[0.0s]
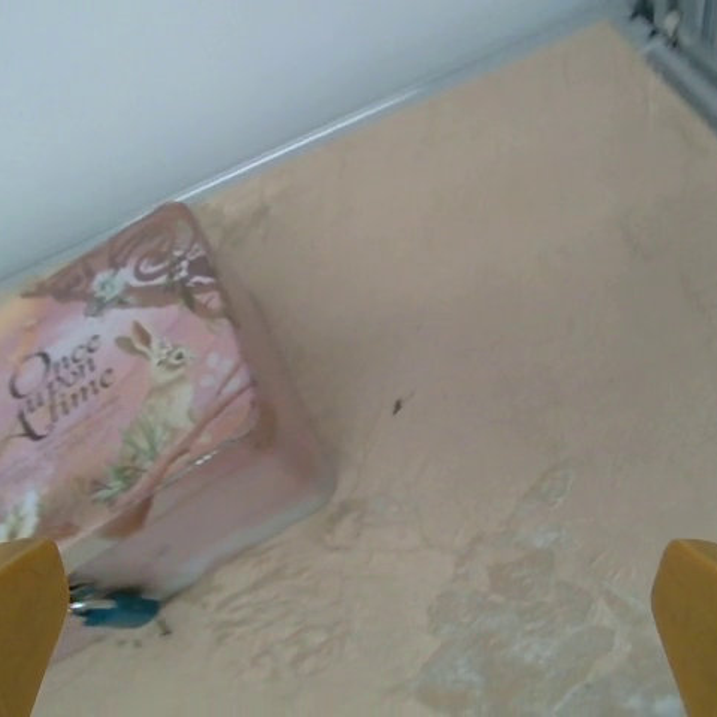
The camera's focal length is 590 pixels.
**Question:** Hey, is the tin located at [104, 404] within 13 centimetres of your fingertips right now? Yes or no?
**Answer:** no

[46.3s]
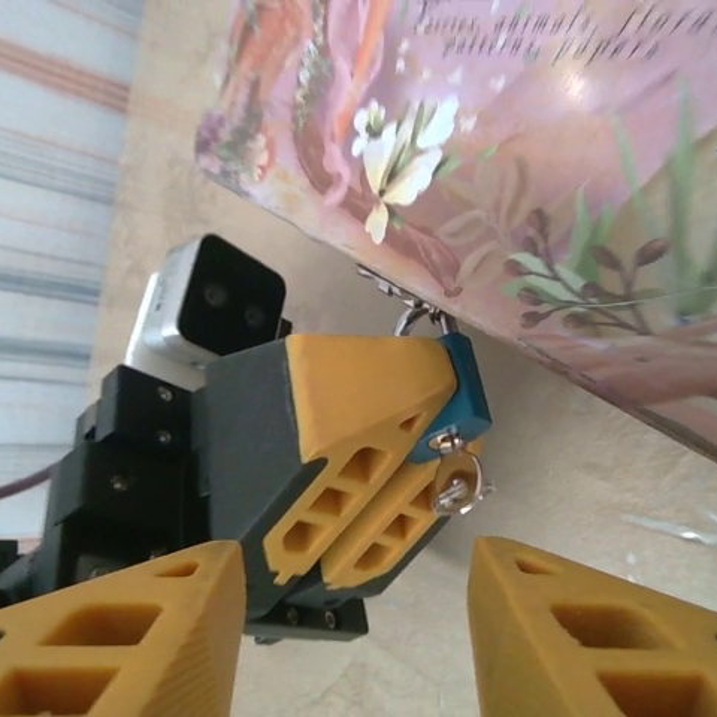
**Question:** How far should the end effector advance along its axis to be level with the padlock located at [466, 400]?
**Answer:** 4.7 centimetres

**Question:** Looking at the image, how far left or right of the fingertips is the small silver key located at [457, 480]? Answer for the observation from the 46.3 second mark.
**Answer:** right 2.4 centimetres

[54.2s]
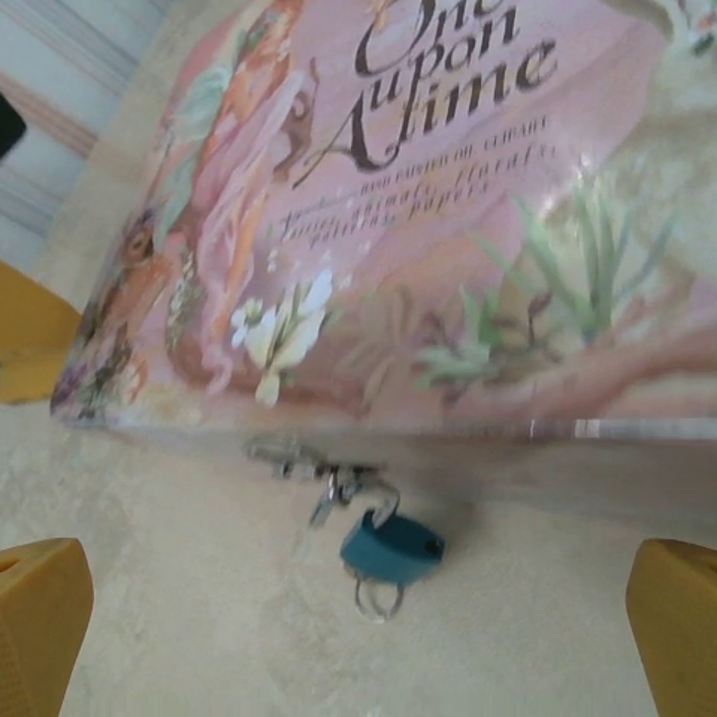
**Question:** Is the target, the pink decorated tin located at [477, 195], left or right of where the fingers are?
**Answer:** right

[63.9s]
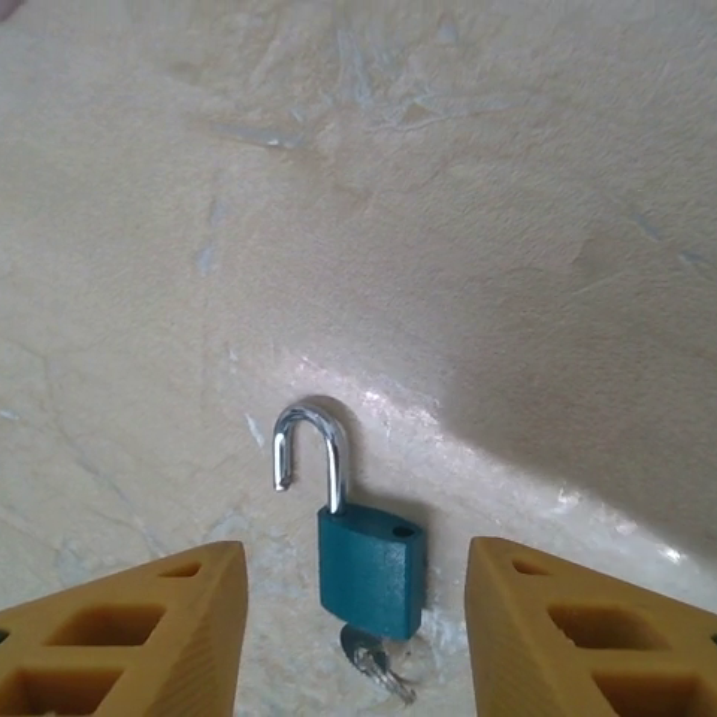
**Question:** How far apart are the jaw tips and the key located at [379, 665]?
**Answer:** 6.6 centimetres

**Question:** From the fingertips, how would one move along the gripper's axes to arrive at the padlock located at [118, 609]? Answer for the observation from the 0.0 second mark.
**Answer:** left 11.1 centimetres, down 15.4 centimetres and forward 11.8 centimetres

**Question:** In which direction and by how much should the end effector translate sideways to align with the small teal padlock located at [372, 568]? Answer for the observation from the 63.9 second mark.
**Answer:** right 0.3 centimetres

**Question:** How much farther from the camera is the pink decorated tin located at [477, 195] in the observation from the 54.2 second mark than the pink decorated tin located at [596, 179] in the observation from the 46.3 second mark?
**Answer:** 2.1 centimetres

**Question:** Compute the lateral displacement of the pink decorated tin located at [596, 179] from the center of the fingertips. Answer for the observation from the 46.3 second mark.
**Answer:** right 3.6 centimetres

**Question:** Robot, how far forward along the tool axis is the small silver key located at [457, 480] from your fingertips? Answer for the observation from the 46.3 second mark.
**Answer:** 4.6 centimetres

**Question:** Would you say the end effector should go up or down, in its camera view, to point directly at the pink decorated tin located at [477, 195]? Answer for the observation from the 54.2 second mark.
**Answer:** up

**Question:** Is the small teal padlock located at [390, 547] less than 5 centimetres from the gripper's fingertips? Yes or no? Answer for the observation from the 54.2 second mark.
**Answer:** no

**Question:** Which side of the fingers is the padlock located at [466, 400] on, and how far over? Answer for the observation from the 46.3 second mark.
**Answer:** right 2.4 centimetres

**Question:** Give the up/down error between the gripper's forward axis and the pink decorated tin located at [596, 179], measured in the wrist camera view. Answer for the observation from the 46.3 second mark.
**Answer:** up 5.6 centimetres

